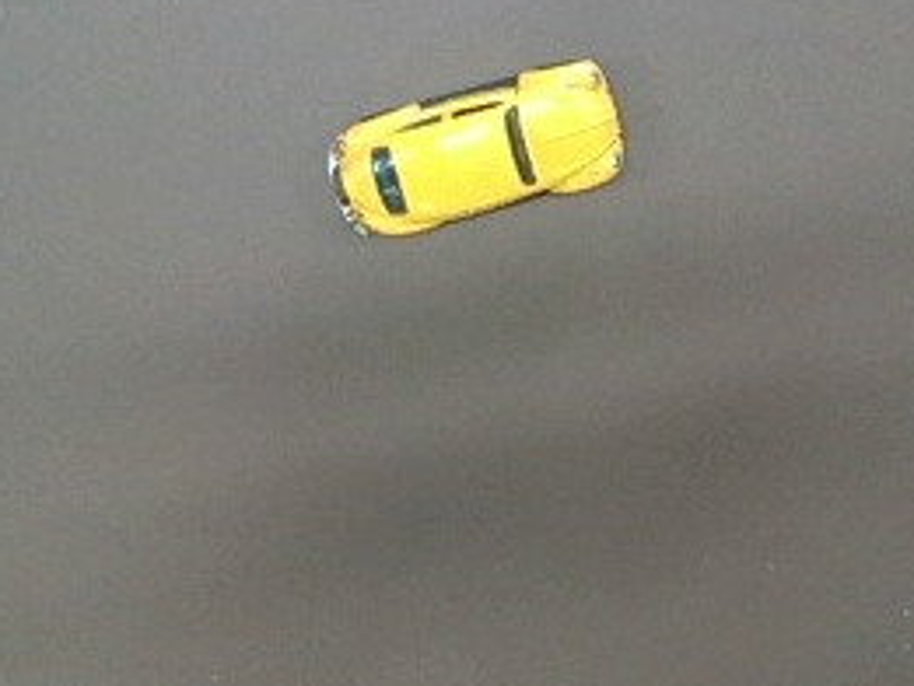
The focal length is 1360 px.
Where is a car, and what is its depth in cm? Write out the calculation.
Pixel: (481, 145)
Edges: (338, 187), (619, 115)
Size in pixels = √((619 − 338)² + (187 − 115)²) = 290 px
True size ≈ 10.8 cm
Depth = focal length × true size ÷ size in pixels = 1360 × 10.8 ÷ 290 = 50.6 cm
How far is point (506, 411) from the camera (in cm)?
54.3
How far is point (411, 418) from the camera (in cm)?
54.3
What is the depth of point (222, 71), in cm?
51.4
